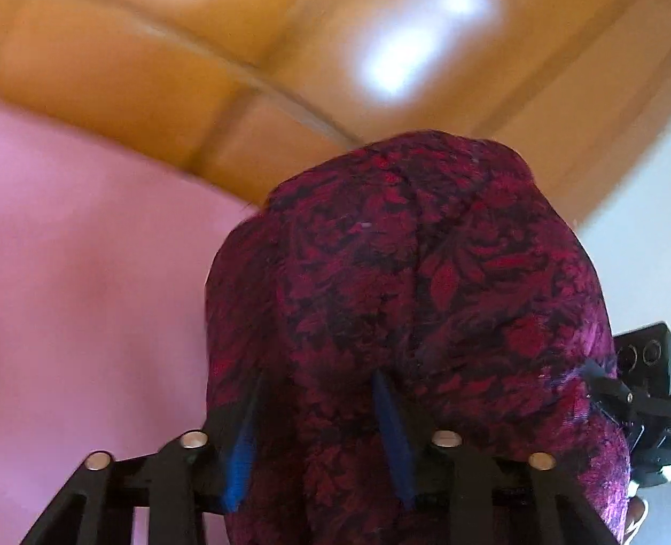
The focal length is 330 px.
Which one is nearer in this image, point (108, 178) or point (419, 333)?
point (419, 333)

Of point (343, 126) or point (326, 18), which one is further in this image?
point (343, 126)

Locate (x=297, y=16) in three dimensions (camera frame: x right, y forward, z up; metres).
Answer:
(-0.042, 0.325, 0.326)

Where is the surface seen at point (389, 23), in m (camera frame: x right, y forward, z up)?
(0.080, 0.364, 0.351)

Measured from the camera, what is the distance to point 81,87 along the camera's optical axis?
0.268 m

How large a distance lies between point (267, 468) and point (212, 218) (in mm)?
302

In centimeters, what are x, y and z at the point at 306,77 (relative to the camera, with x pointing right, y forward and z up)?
(-3.5, 39.3, 26.7)

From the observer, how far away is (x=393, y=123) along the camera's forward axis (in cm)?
49.0

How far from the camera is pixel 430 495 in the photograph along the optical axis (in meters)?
0.059

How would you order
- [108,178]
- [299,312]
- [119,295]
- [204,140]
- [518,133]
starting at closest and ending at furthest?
[299,312], [119,295], [108,178], [204,140], [518,133]

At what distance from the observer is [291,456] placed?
4.11 inches

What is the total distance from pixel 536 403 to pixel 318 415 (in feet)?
0.244

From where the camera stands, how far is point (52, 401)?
0.367ft

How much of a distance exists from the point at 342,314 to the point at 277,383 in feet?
0.116

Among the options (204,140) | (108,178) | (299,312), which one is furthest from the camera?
(204,140)

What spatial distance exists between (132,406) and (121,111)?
0.366 meters

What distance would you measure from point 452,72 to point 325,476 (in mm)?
565

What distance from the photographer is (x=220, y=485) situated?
59mm

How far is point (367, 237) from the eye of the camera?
4.82 inches

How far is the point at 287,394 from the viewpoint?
11.3cm

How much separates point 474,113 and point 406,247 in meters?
0.537

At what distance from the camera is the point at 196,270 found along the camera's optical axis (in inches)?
10.49

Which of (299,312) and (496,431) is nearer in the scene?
(496,431)
